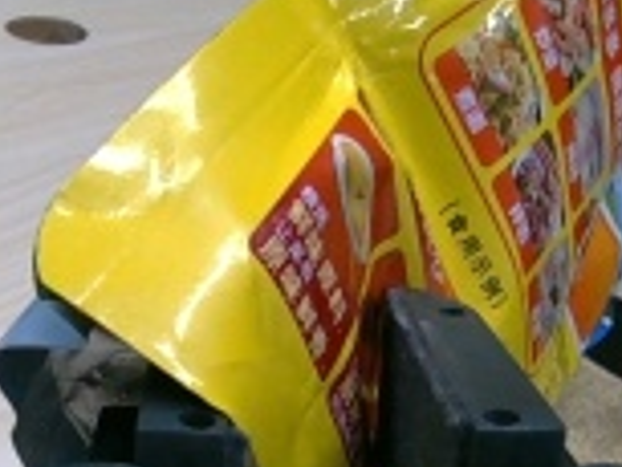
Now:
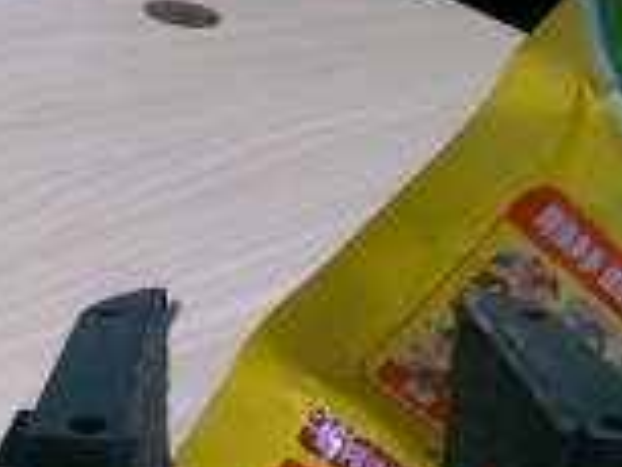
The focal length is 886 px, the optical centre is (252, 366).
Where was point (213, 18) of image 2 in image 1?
[80, 33]
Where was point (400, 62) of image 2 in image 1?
hidden
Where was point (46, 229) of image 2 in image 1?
out of view
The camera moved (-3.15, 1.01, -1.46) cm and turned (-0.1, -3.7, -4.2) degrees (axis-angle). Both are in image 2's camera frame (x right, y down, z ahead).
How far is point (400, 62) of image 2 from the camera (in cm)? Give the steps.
Same point in image 1: hidden, so can't triangulate
Depth by eye ~ 56.2 cm
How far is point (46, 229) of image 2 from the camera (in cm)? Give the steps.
Same point in image 1: out of view, so can't triangulate
Depth by eye ~ 34.6 cm
